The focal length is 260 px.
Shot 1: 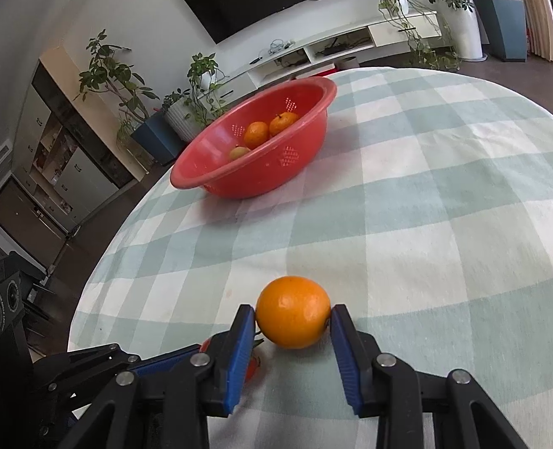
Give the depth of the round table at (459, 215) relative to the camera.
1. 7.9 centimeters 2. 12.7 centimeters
2.
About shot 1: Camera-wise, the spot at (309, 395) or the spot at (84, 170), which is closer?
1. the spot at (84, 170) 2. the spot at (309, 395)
2.
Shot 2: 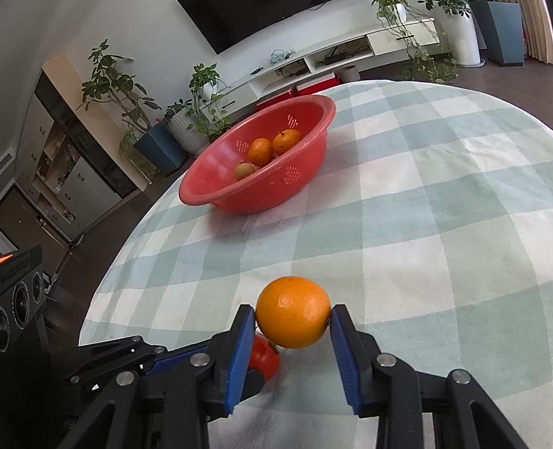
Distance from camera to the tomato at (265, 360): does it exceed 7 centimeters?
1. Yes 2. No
1.
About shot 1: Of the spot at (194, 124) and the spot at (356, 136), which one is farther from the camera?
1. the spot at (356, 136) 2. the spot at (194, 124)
2.
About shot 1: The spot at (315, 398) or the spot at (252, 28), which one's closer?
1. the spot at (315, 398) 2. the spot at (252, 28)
1.
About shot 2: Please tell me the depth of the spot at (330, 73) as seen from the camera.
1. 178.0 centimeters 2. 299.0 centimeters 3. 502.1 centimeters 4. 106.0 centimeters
1.
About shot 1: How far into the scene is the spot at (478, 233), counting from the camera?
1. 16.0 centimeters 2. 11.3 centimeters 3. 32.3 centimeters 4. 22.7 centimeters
2.
